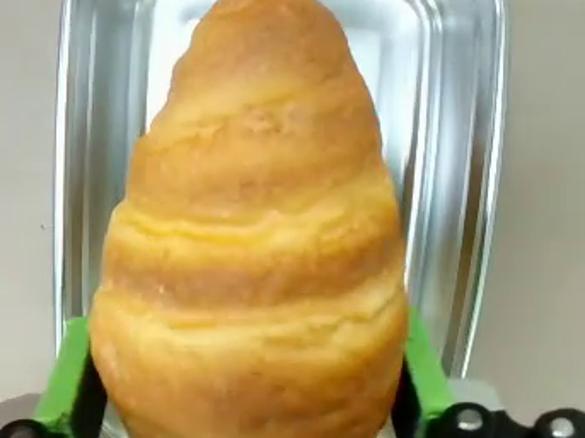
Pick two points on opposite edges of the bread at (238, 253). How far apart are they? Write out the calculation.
True span ~ 6.0 cm
Edges: (108, 228), (405, 287)
Apparent span = sqrt((405 - 108)**2 + (287 - 228)**2) = 303 px
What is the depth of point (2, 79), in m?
0.230
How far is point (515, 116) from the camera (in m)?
0.213
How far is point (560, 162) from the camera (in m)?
0.213
